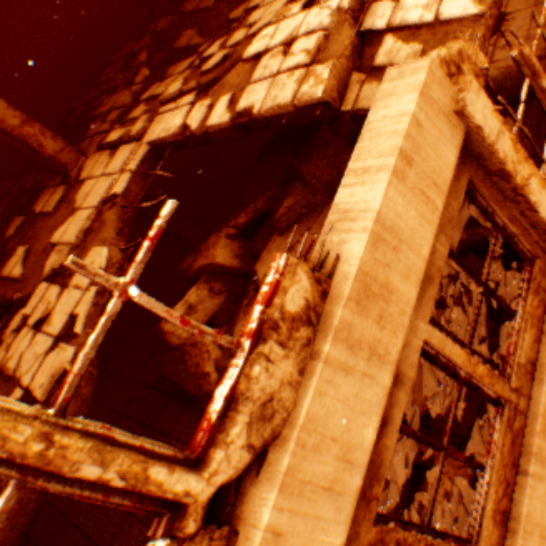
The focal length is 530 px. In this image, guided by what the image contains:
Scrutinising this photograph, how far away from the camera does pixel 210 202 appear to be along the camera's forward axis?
12.1 meters

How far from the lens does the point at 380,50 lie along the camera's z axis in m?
5.13

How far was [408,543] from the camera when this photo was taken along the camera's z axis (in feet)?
12.9

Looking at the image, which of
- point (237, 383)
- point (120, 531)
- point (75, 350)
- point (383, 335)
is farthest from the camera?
point (120, 531)

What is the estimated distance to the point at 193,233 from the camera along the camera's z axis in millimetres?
10840

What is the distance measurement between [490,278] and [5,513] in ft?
15.6

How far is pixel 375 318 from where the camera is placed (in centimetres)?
344

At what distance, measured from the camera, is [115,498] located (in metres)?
2.67

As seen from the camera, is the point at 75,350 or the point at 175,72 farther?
the point at 175,72

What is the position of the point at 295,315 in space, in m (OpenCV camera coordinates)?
(0.15, 0.22, 3.17)

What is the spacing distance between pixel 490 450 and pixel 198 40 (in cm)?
857

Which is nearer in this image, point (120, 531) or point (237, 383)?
point (237, 383)

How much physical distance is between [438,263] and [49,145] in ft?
23.9

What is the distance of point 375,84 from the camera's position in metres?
4.96

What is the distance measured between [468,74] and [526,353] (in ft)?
9.17

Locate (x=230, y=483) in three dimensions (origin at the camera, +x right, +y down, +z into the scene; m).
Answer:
(-0.20, 1.13, 3.25)

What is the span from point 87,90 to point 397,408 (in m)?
11.1

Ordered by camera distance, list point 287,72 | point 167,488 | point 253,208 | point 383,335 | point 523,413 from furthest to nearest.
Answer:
point 253,208
point 287,72
point 523,413
point 383,335
point 167,488

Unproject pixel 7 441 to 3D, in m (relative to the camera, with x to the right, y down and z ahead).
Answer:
(-0.96, 0.60, 2.32)

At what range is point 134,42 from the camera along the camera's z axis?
11.5m

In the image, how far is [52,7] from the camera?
53.6ft

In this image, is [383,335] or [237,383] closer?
[237,383]

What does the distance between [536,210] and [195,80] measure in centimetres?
537
